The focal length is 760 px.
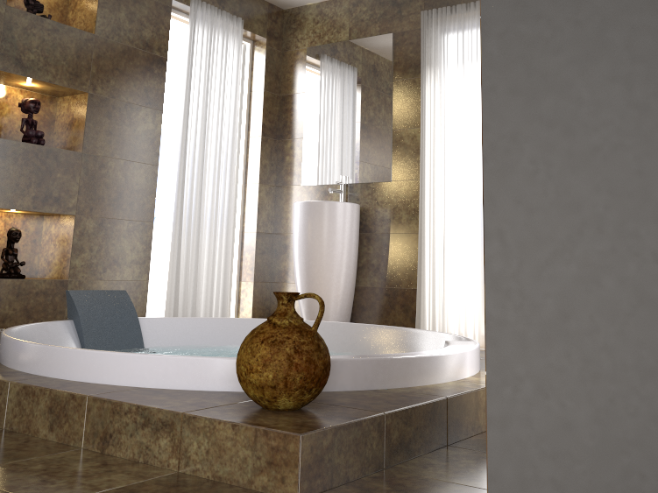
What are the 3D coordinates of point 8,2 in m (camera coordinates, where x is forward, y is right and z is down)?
(4.20, -1.86, -1.40)

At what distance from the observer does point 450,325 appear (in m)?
4.91

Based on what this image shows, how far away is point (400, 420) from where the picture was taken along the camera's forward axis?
198 centimetres

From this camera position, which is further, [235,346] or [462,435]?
[235,346]

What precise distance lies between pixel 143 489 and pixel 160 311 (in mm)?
4372

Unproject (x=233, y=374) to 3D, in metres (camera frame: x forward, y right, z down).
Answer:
(2.16, -0.26, 0.34)

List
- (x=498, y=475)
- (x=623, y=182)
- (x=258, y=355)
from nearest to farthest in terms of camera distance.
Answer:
1. (x=623, y=182)
2. (x=498, y=475)
3. (x=258, y=355)

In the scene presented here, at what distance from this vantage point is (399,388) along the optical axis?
2.32 m

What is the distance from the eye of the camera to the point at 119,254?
4.61 m

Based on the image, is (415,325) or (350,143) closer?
(415,325)

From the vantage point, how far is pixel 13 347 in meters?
2.47

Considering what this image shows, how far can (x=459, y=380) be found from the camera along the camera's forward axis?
253 centimetres

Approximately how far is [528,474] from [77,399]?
1.55 metres

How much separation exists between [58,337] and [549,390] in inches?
112

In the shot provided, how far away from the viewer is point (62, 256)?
4.37 m

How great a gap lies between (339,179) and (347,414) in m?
3.71

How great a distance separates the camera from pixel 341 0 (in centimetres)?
555

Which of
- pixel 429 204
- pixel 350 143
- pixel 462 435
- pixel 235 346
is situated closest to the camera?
pixel 462 435

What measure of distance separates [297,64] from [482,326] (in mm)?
2420

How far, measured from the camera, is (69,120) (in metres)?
4.44

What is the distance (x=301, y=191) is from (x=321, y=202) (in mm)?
656

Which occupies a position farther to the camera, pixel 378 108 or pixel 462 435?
pixel 378 108

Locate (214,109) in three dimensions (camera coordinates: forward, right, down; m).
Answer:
(5.21, -0.80, -0.94)
